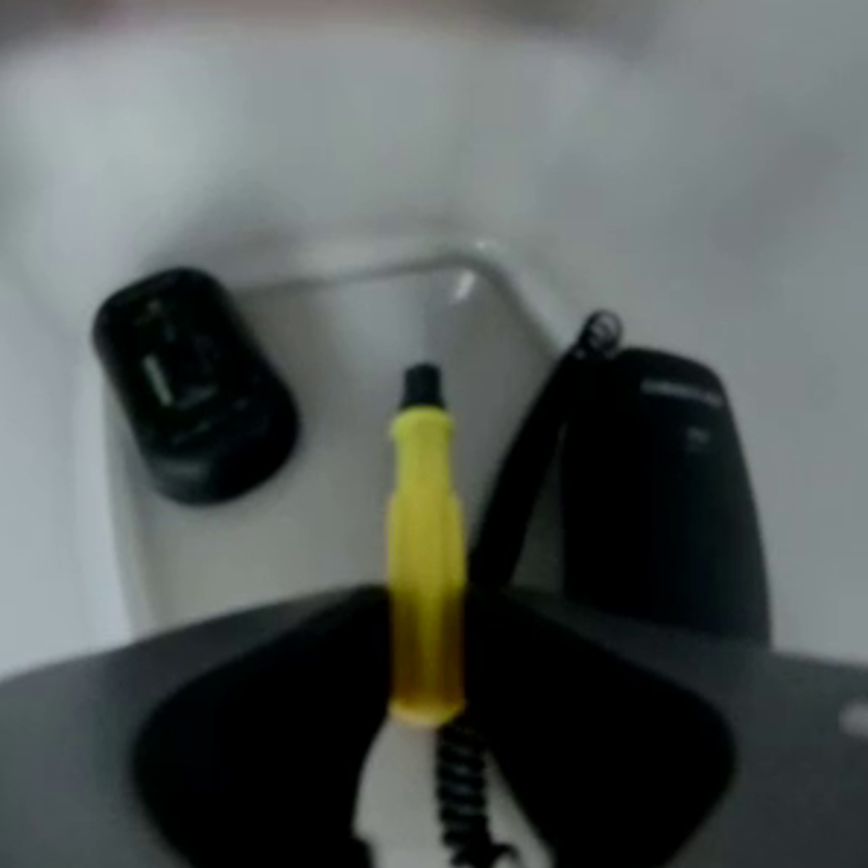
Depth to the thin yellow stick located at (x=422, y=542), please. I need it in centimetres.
Depth: 10.9cm.
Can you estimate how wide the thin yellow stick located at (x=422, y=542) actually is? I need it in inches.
Maybe 0.8in.
